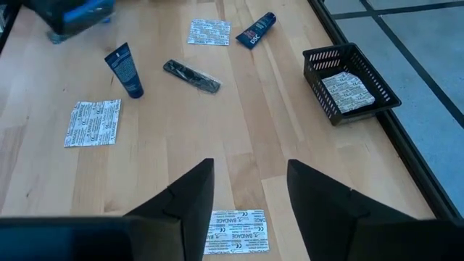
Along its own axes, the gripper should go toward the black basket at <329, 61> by one hundred eighty-six millimetres to the right and nineteen millimetres up.
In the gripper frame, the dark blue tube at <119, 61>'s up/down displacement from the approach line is twenty-six millimetres up.
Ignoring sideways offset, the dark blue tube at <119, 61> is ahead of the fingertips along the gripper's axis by two hundred eighty-eight millimetres.
